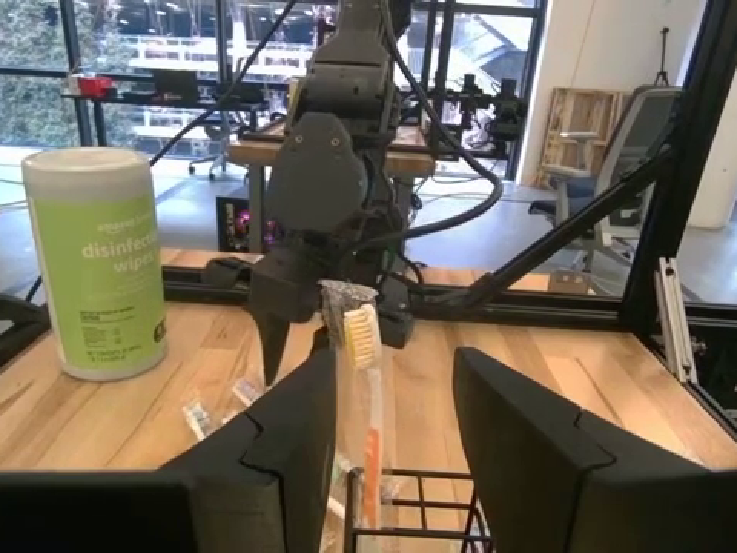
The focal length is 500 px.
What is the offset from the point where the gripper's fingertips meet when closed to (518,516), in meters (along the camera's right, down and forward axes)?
(0.016, 0.016, -0.034)

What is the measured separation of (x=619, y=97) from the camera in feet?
13.22

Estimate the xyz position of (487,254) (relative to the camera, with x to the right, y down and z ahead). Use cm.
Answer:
(70.6, -13.2, 299.1)

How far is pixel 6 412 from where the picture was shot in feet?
1.42

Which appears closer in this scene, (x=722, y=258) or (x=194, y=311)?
(x=194, y=311)

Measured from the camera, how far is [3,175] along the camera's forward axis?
409.3cm

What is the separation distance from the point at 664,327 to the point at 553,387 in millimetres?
178

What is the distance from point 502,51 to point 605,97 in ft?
2.99

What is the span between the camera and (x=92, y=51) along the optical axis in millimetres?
4129

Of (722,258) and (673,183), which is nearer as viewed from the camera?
(673,183)

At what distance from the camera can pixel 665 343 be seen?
59.5 centimetres

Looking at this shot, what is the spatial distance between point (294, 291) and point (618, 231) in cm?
231.3

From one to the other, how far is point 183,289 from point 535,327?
469 mm

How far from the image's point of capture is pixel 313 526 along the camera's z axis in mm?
78

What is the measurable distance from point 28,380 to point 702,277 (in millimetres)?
3494

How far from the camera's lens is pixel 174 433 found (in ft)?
1.40

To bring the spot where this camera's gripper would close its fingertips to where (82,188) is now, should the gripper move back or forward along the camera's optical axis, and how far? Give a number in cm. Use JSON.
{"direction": "forward", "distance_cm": 30.3}

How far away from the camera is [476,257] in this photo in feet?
9.59

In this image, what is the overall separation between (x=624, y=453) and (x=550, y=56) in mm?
4580

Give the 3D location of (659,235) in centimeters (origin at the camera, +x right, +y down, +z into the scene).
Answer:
(35.3, -4.9, 61.0)

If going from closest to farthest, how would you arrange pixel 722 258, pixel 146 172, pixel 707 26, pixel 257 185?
1. pixel 146 172
2. pixel 707 26
3. pixel 257 185
4. pixel 722 258

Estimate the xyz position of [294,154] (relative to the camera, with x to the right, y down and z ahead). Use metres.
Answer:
(-0.047, -0.076, 0.311)

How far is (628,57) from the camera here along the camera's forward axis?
3.96 metres

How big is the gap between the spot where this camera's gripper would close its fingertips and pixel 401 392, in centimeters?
41.1

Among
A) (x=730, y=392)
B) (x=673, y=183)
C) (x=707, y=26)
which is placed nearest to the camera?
(x=707, y=26)

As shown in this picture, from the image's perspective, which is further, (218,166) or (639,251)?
(218,166)

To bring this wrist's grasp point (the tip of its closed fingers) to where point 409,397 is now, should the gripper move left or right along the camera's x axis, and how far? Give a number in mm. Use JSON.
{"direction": "right", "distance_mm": 34}
